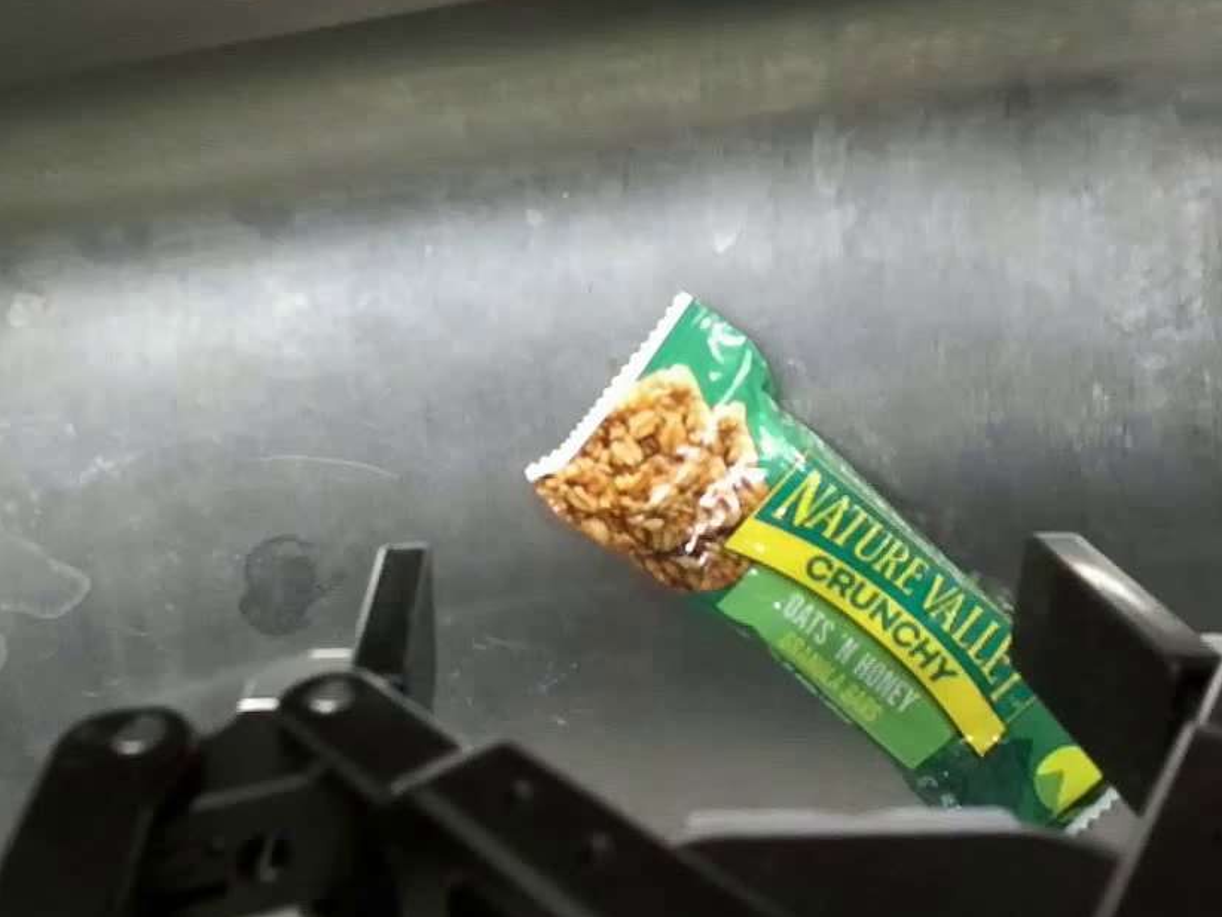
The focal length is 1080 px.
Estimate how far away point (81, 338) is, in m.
0.24
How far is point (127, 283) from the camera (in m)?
0.24
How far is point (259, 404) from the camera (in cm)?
24.4
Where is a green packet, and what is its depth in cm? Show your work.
Pixel: (692, 476)
Opposite edges: (608, 388), (1097, 812)
Apparent span = √((1097 − 608)² + (812 − 388)²) = 647 px
True span ≈ 12.8 cm
Distance = focal length × true span ÷ apparent span = 1080 × 12.8 ÷ 647 = 21.4 cm
